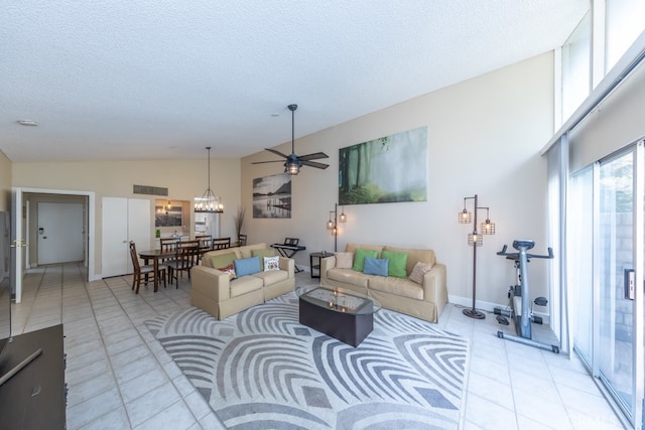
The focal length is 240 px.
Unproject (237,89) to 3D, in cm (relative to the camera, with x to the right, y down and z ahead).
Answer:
(-113, -167, 317)

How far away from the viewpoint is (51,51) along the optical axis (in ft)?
6.31

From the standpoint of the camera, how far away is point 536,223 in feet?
11.1

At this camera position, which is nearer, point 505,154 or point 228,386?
point 228,386

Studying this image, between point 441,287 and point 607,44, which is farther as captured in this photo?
point 441,287

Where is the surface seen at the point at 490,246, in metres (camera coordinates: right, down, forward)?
(2.60, 0.48, 3.72)

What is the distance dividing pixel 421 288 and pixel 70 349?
171 inches

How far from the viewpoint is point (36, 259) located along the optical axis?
23.3 ft

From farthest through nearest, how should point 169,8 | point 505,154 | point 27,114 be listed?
point 505,154 → point 27,114 → point 169,8

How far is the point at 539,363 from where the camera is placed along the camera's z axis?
97.0 inches

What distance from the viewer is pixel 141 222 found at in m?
6.38

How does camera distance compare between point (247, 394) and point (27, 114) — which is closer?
point (247, 394)

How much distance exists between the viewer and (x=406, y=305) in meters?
3.56

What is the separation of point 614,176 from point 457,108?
7.78ft

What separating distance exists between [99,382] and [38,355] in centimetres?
100

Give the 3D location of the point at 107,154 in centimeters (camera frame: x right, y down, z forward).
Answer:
(-461, -129, 513)

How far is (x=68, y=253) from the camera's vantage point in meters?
7.76

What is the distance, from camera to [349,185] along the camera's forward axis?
5.32m

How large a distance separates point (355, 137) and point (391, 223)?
2.03 metres

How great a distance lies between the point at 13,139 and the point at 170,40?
3.55 meters

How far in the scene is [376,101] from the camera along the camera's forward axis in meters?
4.32

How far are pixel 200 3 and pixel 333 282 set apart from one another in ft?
13.2

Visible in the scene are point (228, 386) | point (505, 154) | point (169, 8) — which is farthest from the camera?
point (505, 154)
